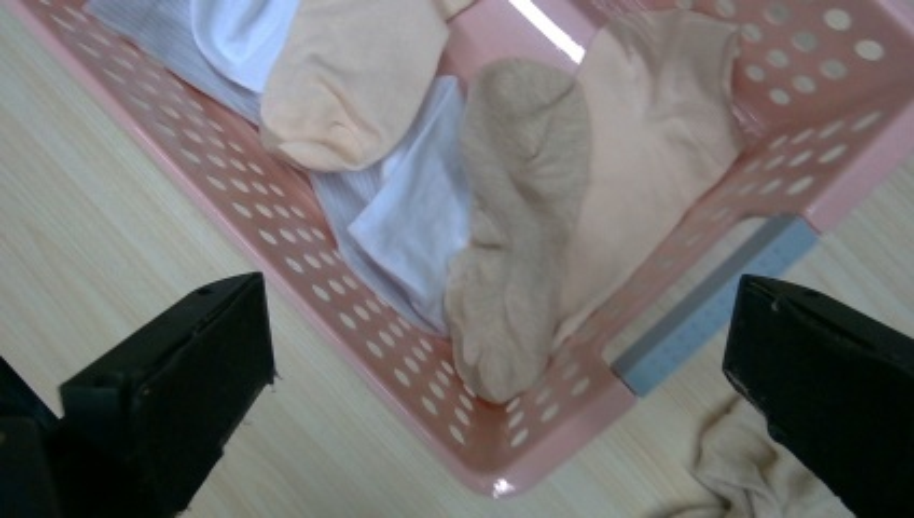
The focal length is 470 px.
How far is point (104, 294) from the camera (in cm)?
26.7
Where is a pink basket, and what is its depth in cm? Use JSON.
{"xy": [824, 80], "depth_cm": 18.2}
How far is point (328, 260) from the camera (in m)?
0.214
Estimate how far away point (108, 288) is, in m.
0.266
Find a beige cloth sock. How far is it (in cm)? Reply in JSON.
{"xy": [524, 134], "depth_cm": 22.7}
